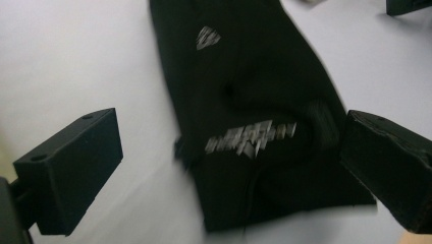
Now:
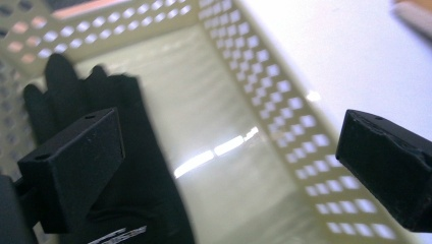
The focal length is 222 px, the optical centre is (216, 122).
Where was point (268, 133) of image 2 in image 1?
out of view
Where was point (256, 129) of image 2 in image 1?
out of view
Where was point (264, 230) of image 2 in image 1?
out of view
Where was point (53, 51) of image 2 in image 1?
out of view
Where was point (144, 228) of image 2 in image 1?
moved
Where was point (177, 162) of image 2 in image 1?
out of view
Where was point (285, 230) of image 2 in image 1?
out of view
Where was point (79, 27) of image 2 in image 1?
out of view
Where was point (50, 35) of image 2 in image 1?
out of view
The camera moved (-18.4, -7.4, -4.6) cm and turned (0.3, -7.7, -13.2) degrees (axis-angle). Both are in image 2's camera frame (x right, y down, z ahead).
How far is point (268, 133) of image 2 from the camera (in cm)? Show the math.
In image 1: out of view, so can't triangulate
Depth by eye: about 20.8 cm
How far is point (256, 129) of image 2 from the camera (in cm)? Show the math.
In image 1: out of view, so can't triangulate
Depth by eye: about 21.6 cm
